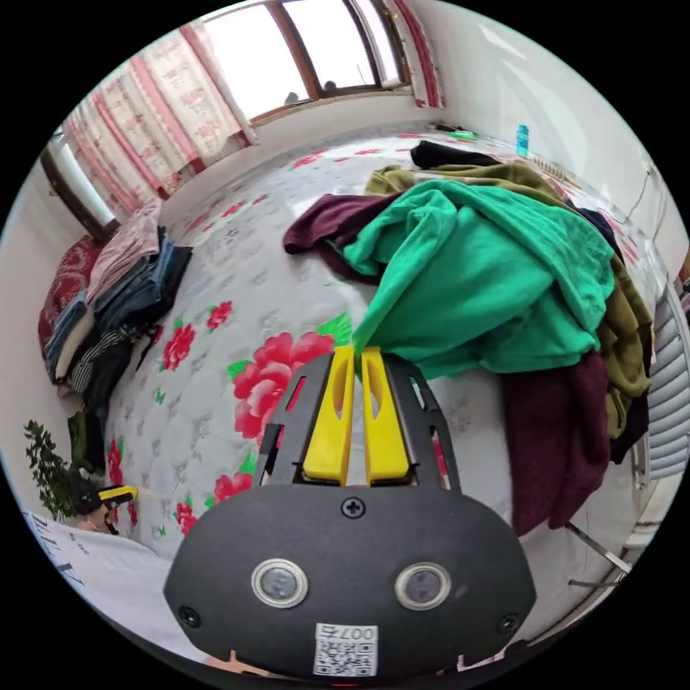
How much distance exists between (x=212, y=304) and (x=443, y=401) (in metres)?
0.65

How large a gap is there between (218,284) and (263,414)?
1.629 ft

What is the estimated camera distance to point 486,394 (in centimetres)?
26.1

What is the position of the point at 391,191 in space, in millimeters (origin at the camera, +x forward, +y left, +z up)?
(521, -144, 520)

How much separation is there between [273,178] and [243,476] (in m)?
1.60

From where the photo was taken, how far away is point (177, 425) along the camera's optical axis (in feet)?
1.25

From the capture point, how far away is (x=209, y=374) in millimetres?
417

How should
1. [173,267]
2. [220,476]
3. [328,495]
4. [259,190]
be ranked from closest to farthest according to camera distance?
[328,495]
[220,476]
[173,267]
[259,190]

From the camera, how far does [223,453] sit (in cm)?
32.4

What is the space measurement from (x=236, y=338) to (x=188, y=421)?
0.769ft

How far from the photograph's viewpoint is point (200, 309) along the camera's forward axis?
0.54m

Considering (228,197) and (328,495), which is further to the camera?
(228,197)

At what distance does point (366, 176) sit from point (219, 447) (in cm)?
107.1

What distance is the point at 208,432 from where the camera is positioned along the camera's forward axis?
35.1 centimetres

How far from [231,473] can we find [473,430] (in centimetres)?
42.0

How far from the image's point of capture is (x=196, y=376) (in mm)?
428

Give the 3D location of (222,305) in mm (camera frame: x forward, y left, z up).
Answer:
(512, 360, 136)

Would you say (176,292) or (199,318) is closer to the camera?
(199,318)

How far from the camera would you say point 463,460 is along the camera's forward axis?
0.23 meters

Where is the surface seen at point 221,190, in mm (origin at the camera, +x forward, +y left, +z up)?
(1269, 1151, 1486)

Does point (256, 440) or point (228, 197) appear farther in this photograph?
point (228, 197)

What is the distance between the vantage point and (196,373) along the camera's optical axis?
43.2cm

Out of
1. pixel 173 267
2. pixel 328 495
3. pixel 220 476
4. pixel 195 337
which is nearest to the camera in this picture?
pixel 328 495
